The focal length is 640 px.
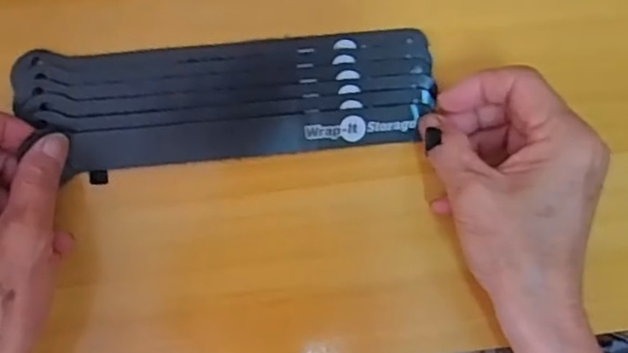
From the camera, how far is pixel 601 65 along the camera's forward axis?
343mm

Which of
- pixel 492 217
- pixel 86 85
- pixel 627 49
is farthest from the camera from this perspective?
pixel 627 49

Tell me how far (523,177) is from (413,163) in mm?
64

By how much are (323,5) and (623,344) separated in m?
0.547

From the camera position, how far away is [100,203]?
0.311 meters

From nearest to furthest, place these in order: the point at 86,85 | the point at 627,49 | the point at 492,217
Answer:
the point at 492,217
the point at 86,85
the point at 627,49

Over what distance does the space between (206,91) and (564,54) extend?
0.616ft

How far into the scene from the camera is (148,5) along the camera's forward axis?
31.5 centimetres

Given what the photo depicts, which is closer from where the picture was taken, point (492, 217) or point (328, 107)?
point (492, 217)

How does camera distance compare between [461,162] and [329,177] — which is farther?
[329,177]

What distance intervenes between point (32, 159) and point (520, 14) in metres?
0.250

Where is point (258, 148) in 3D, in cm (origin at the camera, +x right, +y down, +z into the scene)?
(-2.8, -1.4, 31.9)

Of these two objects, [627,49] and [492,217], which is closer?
[492,217]

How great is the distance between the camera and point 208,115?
31.4cm

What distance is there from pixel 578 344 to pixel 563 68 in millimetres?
147

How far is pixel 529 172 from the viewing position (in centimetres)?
27.2

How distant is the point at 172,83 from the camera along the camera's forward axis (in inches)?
12.30

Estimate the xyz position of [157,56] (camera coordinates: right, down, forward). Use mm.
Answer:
(-76, -58, 313)

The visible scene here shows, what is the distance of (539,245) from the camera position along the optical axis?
0.267 m

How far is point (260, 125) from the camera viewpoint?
318 mm

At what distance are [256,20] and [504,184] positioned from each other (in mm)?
143

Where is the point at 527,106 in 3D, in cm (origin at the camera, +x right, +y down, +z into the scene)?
(9.4, -3.1, 28.2)

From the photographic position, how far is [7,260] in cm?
25.0
